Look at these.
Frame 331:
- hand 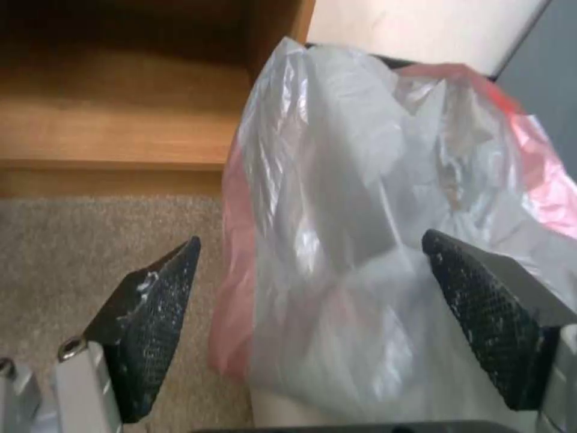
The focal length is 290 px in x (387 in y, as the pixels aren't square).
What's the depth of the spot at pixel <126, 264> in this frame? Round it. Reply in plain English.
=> The camera is 40 centimeters from the spot at pixel <126, 264>.
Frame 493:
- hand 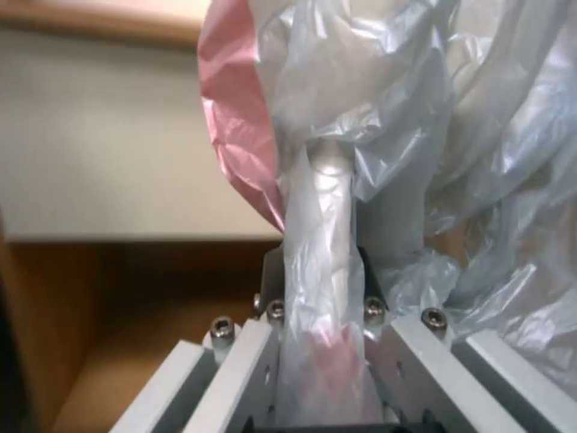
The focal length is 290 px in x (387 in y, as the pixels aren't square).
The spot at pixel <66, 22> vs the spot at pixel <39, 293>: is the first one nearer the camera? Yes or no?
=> yes
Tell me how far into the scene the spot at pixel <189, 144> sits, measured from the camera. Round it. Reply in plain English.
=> It's roughly 30 centimeters from the lens.
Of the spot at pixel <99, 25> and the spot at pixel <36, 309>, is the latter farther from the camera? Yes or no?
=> yes
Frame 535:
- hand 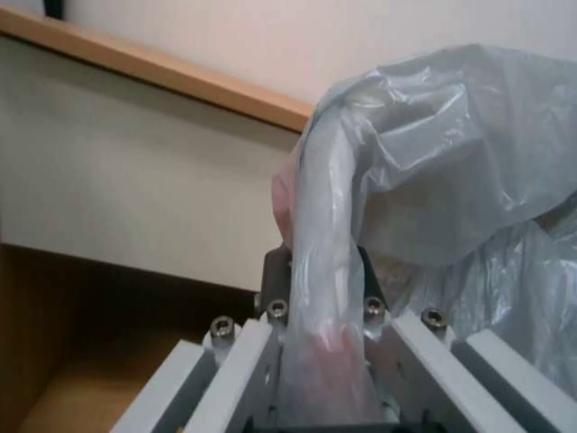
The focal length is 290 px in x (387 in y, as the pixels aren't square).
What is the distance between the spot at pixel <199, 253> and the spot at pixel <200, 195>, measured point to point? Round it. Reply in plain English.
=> My estimate is 5 centimeters.
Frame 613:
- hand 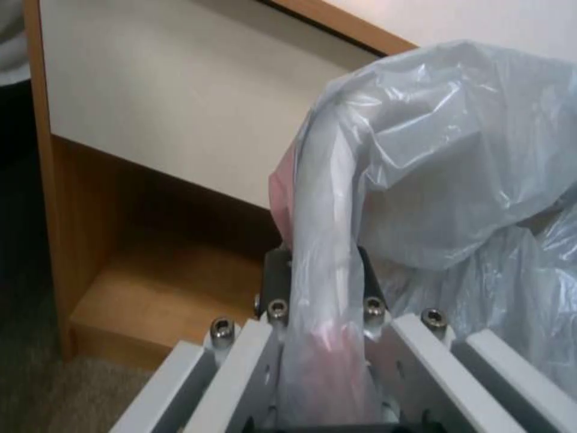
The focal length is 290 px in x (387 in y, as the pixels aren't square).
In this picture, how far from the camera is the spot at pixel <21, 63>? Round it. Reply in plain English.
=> About 32 centimeters from the camera.
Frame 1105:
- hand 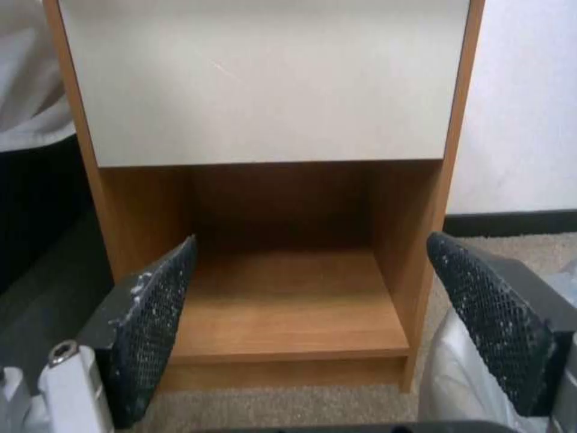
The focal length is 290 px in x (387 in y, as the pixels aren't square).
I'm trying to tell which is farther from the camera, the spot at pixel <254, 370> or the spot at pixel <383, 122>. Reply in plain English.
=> My answer is the spot at pixel <254, 370>.
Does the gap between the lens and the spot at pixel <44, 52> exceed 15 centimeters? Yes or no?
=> yes
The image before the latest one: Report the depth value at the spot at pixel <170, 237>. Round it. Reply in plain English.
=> Around 57 centimeters.
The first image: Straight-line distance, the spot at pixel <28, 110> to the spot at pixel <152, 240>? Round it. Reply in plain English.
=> 20 centimeters
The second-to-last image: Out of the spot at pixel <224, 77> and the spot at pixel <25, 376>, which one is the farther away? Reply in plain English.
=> Looks like the spot at pixel <25, 376>.
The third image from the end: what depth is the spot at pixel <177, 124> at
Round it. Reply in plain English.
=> The depth is 28 centimeters.
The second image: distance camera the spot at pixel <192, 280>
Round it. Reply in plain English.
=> It's roughly 64 centimeters from the lens.
